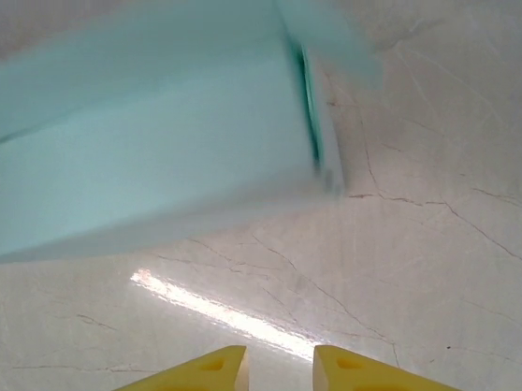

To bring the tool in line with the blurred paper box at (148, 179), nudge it left.
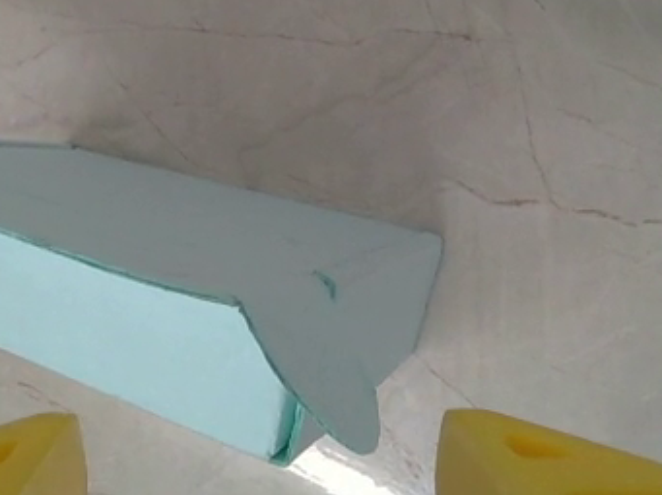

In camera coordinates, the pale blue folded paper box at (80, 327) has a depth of 0.176 m.
